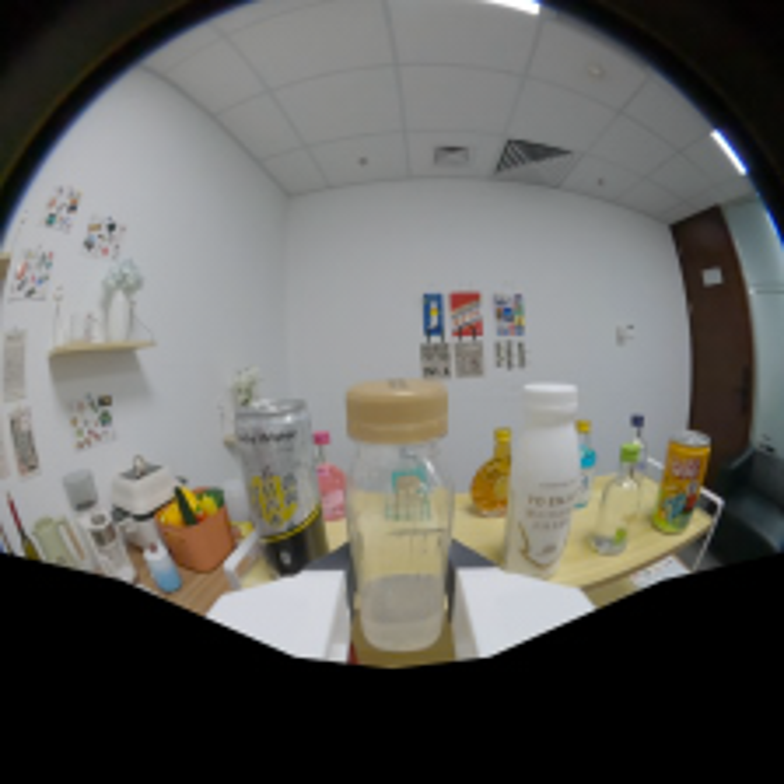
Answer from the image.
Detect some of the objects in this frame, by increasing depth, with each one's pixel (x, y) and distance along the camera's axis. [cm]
1. white plastic bottle: [544, 484], 17.3 cm
2. clear glass bottle: [621, 498], 18.1 cm
3. clear glass bottle: [586, 453], 27.6 cm
4. clear glass bottle: [488, 491], 29.4 cm
5. pink bottle: [330, 477], 31.0 cm
6. orange basket: [204, 544], 57.1 cm

